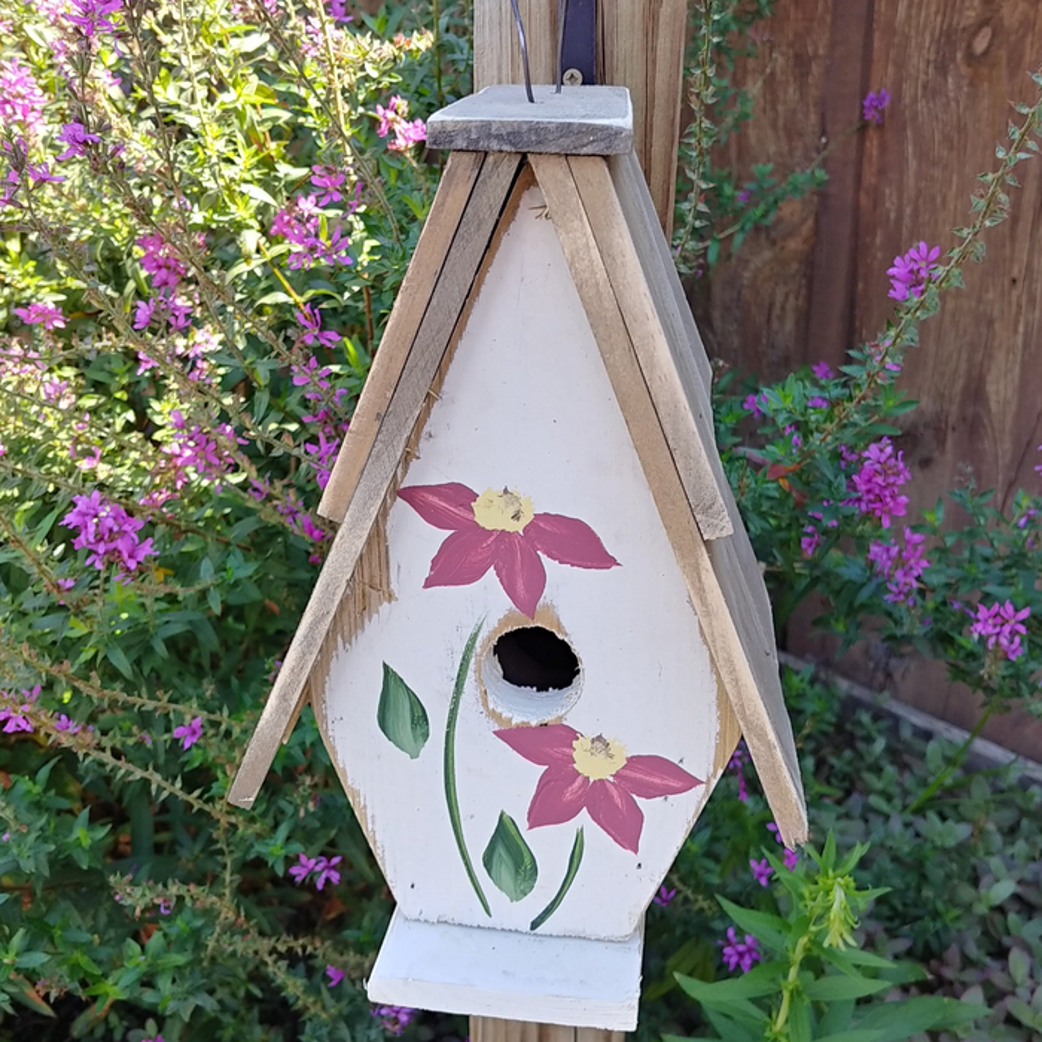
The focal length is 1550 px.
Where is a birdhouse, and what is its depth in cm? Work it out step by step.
Location: (535, 578)
Endpoints: (520, 1017), (550, 94)
Apparent span = √((550 - 520)² + (1017 - 94)²) = 923 px
Real span ≈ 32.3 cm
Depth = focal length × real span / apparent span = 1550 × 32.3 / 923 = 54.2 cm
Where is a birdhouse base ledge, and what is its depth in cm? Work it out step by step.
Location: (509, 975)
Endpoints: (375, 963), (637, 987)
Apparent span = √((637 - 375)² + (987 - 963)²) = 263 px
Real span ≈ 10.2 cm
Depth = focal length × real span / apparent span = 1550 × 10.2 / 263 = 60.1 cm
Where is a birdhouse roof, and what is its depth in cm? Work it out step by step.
Location: (634, 374)
Endpoints: (509, 88), (789, 844)
Apparent span = √((789 - 509)² + (844 - 88)²) = 806 px
Real span ≈ 25.7 cm
Depth = focal length × real span / apparent span = 1550 × 25.7 / 806 = 49.4 cm
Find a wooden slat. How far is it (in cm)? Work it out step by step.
Location: (685, 538)
Endpoints: (542, 157), (804, 835)
Apparent span = √((804 - 542)² + (835 - 157)²) = 727 px
Real span ≈ 23.8 cm
Depth = focal length × real span / apparent span = 1550 × 23.8 / 727 = 50.7 cm
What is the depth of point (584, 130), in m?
0.461
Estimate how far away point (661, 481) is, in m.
0.494
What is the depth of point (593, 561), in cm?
53.1
